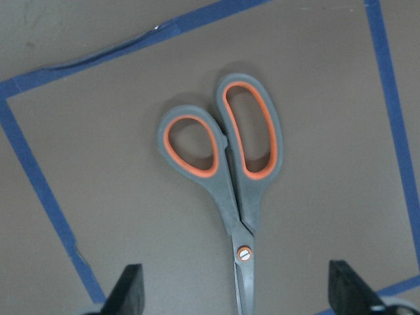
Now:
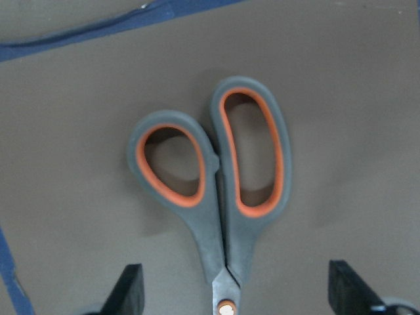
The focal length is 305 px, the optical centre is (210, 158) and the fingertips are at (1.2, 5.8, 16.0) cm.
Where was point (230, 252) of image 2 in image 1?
[242, 208]
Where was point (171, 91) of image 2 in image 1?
[185, 90]
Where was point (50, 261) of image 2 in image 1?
[103, 233]
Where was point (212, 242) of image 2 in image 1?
[228, 202]
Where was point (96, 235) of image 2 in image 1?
[137, 209]
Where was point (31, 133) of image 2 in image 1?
[79, 135]
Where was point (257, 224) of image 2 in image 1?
[261, 184]
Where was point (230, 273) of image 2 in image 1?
[244, 225]
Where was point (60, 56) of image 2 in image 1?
[95, 72]
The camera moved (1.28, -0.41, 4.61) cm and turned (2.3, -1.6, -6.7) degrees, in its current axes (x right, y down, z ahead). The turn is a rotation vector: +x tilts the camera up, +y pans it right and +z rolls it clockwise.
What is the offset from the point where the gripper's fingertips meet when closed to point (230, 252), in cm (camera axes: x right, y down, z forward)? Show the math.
In image 1: (242, 208)
Lens distortion: small
Without the rotation = (242, 208) rotated by (-2.3, 1.6, 6.7) degrees = (244, 225)
Disparity in y = 225 − 252 = -27 px
Pixels from centre = 225 − 158 = 67 px
Depth = (focal length × move down − pixels from centre × move ahead) ÷ disparity = (305 × (-0.41) − 67 × 4.61) ÷ (-27) = (-125.05 − 308.87) ÷ (-27) = -433.92 ÷ (-27) = 16.1 cm
Right of the camera = (x − centre x) × depth ÷ focal length = (230 − 210) × 16.1 ÷ 305 = 1.1 cm
Down from the camera = (y − centre y) × depth ÷ focal length = (252 − 158) × 16.1 ÷ 305 = 5.0 cm
From the fingertips = (right, down, depth) − fingertips = (1.1, 5.0, 16.1) − (1.2, 5.8, 16.0) = (-0.1, -0.8, 0.1) cm
Is that point where the fingertips would close? yes
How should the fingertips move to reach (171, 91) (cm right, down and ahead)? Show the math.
In image 1: (185, 90)
Lens distortion: small
Without the rotation = (185, 90) rotated by (-2.3, 1.6, 6.7) degrees = (201, 101)
Disparity in x = 201 − 171 = 30 px
Pixels from centre = 201 − 210 = -9 px
Depth = (focal length × move right − pixels from centre × move ahead) ÷ disparity = (305 × 1.28 − (-9) × 4.61) ÷ 30 = (390.4 − (-41.49)) ÷ 30 = 431.89 ÷ 30 = 14.4 cm
Right of the camera = (x − centre x) × depth ÷ focal length = (171 − 210) × 14.4 ÷ 305 = -1.8 cm
Down from the camera = (y − centre y) × depth ÷ focal length = (91 − 158) × 14.4 ÷ 305 = -3.2 cm
From the fingertips = (right, down, depth) − fingertips = (-1.8, -3.2, 14.4) − (1.2, 5.8, 16.0) = (-3.0, -9.0, -1.6) cm
Is that point where the fingertips would close? no
